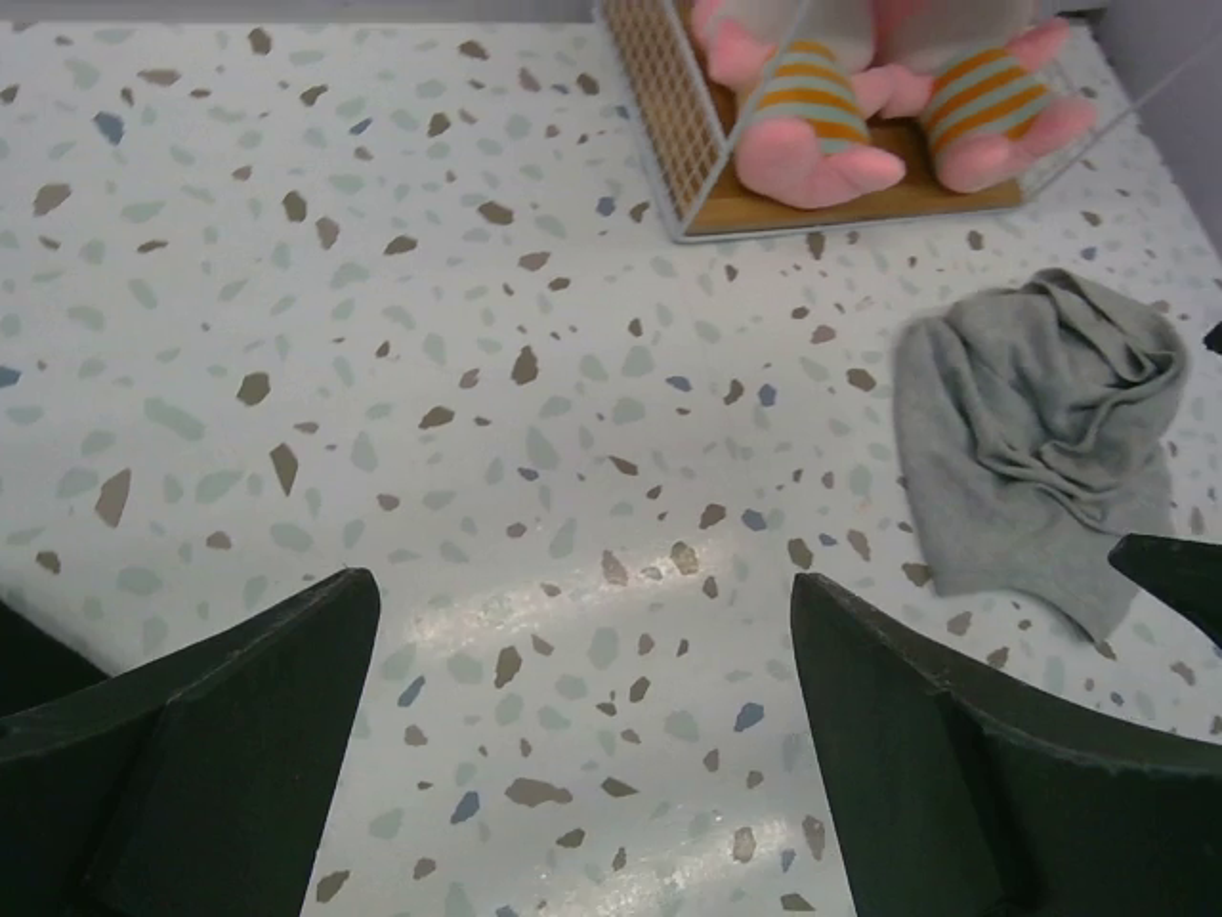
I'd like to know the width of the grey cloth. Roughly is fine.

181 mm

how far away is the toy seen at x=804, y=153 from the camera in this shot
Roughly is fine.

435 mm

